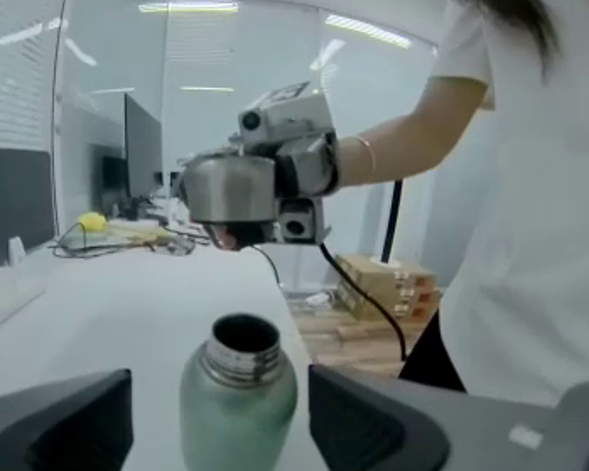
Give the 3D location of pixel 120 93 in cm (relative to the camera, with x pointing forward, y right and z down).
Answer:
(88.6, -73.9, -67.3)

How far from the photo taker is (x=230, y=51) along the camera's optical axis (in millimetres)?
1655

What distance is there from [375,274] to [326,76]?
5.042 ft

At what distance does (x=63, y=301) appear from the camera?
0.266 metres

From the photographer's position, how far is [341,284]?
2023 mm

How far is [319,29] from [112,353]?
245.5cm

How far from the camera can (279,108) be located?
0.731ft

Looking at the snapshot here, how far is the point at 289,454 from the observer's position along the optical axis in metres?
0.158

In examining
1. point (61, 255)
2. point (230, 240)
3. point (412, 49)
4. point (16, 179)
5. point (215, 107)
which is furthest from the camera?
point (412, 49)

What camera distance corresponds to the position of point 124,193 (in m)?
0.929

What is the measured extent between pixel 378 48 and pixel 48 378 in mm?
2748

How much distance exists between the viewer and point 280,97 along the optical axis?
235mm

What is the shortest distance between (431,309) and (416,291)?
25.9 cm

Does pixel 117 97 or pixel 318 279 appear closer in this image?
pixel 117 97

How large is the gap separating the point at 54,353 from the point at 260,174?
28.8cm

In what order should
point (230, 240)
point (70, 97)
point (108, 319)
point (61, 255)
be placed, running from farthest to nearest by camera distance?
point (70, 97) > point (61, 255) > point (108, 319) > point (230, 240)

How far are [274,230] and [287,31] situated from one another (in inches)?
86.18

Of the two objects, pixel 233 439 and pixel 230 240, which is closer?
pixel 233 439

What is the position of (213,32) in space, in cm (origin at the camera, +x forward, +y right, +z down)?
(158.0, -50.5, -155.4)

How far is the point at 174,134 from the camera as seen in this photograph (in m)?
1.667

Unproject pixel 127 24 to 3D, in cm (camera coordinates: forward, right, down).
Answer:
(81.9, -69.2, -102.4)

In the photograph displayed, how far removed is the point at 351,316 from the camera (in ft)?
6.084

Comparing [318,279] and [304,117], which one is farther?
[318,279]
